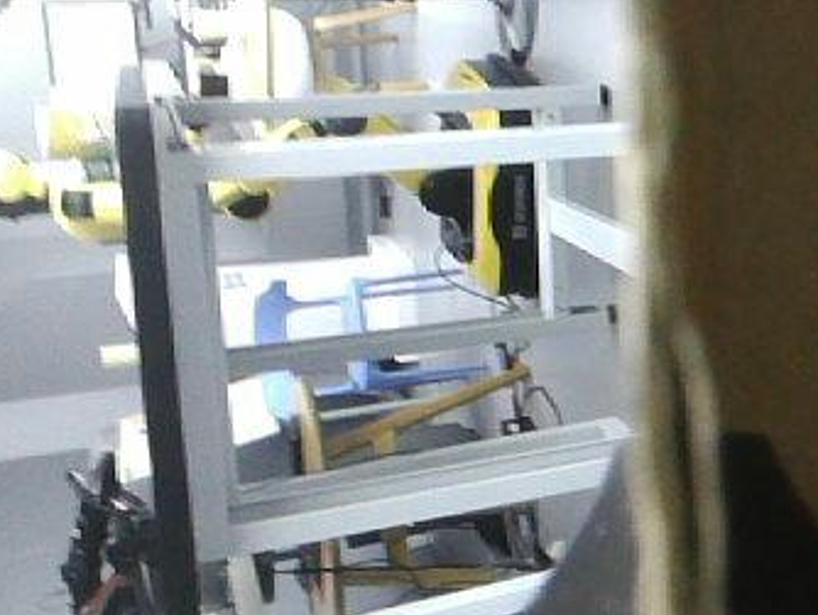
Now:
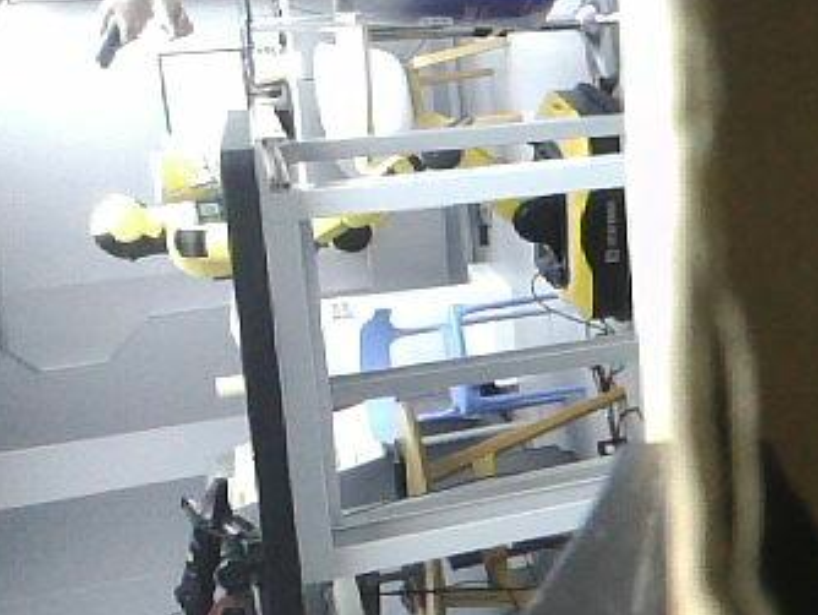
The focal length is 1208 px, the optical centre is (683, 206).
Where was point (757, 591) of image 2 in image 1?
on the gripper
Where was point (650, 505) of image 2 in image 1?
moved
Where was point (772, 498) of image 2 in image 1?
on the gripper
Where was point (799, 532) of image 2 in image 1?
on the gripper
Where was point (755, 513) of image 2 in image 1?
on the gripper
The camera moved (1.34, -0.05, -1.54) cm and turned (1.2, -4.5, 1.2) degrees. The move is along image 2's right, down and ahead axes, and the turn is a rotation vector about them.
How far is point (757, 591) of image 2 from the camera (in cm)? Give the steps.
Match in image 1: it moves with the camera, so can't triangulate
Depth ≈ 8.7 cm
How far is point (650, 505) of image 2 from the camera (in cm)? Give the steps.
Match in image 1: it moved, so can't triangulate
Depth ≈ 9.9 cm
